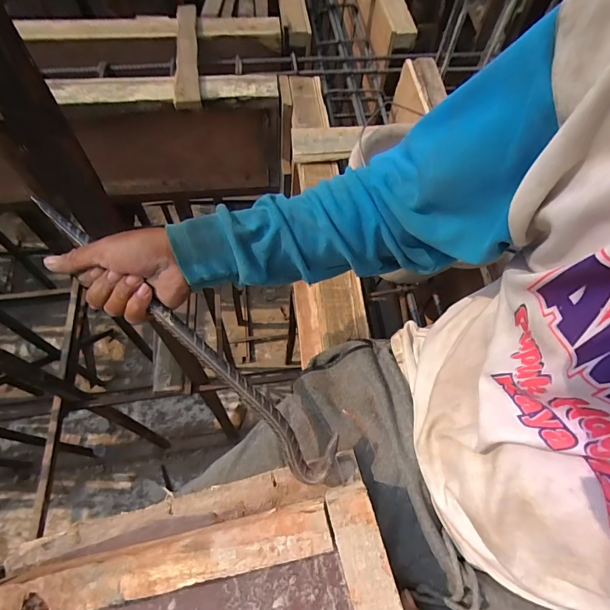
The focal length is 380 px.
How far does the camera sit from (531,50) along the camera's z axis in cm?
22.8

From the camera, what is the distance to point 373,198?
1.191ft

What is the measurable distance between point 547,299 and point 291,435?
0.240 metres

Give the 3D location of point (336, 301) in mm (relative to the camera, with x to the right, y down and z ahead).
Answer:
(50, -6, 616)

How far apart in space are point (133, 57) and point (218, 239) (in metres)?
0.950

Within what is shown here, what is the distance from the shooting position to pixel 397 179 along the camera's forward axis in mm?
355

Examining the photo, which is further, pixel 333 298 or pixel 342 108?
pixel 342 108

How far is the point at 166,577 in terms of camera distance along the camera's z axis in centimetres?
32.3

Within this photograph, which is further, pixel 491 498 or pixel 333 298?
pixel 333 298

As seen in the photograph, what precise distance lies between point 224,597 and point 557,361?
0.353 m

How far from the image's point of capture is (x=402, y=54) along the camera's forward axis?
1.017m

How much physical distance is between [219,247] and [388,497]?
299 mm

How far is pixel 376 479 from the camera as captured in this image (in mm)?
397

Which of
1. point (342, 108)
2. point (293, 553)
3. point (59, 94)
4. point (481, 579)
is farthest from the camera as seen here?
point (342, 108)

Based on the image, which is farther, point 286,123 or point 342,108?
point 342,108

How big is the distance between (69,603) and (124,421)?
248.2 cm

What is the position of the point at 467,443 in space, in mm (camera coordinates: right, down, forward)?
(136, 116, 321)

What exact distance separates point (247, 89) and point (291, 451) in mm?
798

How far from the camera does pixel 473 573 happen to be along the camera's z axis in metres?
0.346

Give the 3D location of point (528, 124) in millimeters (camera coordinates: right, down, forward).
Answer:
(137, -111, 236)

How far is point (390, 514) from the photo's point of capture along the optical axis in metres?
0.387

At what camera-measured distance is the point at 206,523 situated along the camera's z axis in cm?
38.0

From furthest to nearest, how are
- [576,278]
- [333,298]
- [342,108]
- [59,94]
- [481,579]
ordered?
[342,108] > [59,94] > [333,298] > [481,579] > [576,278]
